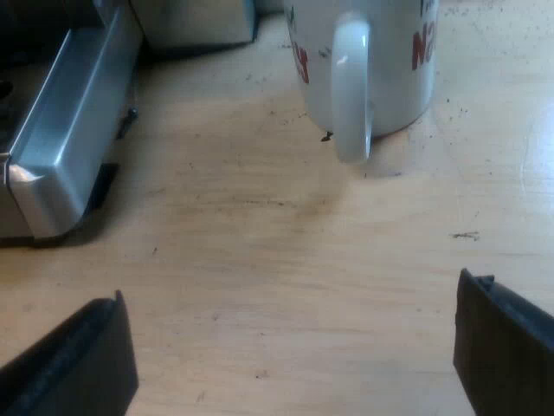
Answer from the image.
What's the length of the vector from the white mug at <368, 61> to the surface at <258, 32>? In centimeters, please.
Approximately 18.2 centimeters
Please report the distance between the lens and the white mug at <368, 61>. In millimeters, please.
Approximately 243 millimeters
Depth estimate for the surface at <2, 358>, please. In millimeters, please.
Approximately 271 millimeters
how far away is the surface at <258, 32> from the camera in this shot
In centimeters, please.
Approximately 40.1 centimeters
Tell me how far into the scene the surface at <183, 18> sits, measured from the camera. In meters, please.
Approximately 0.375 meters
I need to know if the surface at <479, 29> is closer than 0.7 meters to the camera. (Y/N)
Y
